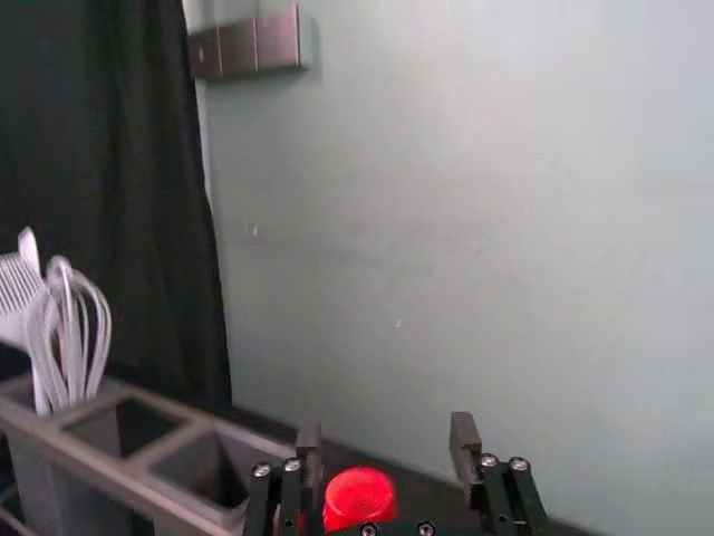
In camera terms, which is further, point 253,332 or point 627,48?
point 253,332

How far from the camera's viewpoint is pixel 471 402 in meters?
0.737

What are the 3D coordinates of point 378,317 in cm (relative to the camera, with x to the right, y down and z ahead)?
(4.0, 8.8, 79.3)

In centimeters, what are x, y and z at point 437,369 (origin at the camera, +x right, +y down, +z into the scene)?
(14.0, 17.2, 75.5)

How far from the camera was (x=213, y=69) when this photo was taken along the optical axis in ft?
2.601

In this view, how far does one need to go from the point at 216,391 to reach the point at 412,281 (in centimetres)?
57.2

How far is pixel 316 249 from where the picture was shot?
0.830 m

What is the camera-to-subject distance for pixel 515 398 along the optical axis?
0.696 meters

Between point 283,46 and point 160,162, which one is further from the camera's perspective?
point 160,162

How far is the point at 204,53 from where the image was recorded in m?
0.790

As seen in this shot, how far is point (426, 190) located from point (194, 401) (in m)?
0.534

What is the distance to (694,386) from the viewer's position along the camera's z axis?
56.9 cm

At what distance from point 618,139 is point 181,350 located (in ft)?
3.074

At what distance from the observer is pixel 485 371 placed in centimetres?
71.1

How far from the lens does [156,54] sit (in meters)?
0.782

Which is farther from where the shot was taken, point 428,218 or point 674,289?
point 428,218

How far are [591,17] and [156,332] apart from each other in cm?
88.8
